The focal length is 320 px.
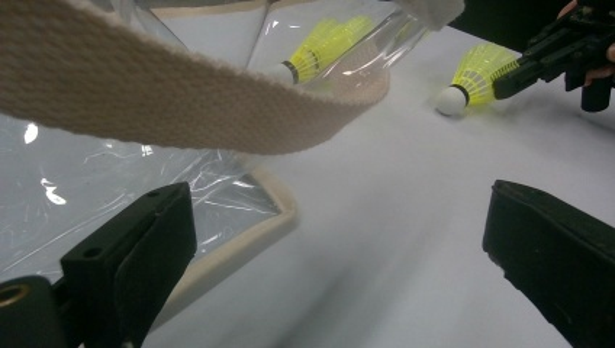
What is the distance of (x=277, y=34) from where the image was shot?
0.40 metres

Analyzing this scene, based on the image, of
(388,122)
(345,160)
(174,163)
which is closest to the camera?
(174,163)

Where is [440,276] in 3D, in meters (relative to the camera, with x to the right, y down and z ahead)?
(0.075, 0.058, 0.178)

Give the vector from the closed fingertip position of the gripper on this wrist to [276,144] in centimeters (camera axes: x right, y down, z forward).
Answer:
(-1.8, -1.5, -3.2)

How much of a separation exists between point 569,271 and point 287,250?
0.421 ft

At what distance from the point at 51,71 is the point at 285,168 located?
0.17 metres

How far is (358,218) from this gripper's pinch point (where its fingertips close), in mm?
91

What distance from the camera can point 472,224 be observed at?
0.21 meters

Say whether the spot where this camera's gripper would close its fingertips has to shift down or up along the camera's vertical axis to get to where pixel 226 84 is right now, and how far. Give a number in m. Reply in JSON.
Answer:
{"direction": "up", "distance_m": 0.023}

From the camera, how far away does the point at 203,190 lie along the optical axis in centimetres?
18.4

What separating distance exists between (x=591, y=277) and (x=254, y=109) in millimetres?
74

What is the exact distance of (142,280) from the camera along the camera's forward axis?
66 mm

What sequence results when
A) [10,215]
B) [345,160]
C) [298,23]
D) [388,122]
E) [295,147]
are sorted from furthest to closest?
1. [298,23]
2. [388,122]
3. [345,160]
4. [10,215]
5. [295,147]

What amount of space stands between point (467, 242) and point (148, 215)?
0.631 ft

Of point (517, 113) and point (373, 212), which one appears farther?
point (517, 113)

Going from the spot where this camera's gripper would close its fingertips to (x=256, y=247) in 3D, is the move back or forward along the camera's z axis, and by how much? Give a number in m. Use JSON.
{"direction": "forward", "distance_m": 0.056}

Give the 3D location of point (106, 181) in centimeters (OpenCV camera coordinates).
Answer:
(-11.8, 0.5, 18.3)

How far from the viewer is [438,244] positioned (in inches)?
7.68

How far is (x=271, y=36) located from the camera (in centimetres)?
38.6

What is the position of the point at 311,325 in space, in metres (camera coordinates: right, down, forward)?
(0.002, 0.070, 0.146)

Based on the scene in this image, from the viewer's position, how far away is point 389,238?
191 millimetres

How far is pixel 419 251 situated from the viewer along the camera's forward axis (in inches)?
7.40

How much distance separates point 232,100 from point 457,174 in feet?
0.76

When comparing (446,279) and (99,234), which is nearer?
(99,234)

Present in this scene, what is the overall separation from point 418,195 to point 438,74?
22.6 cm

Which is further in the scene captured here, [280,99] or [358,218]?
[358,218]

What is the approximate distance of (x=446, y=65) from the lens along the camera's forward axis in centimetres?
40.9
